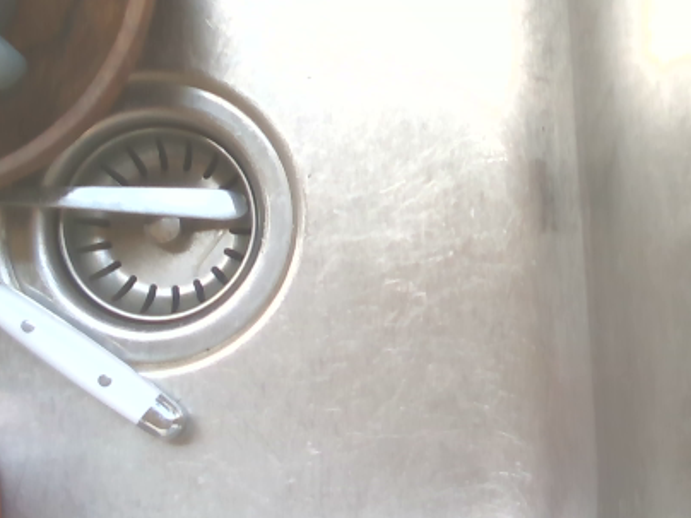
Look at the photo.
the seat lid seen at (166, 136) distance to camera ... Seat lid not found.
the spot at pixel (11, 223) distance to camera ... 437 mm.
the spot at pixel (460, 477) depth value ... 423 mm.
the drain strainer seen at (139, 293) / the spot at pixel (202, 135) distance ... 70 mm.
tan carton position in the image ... Not in frame.
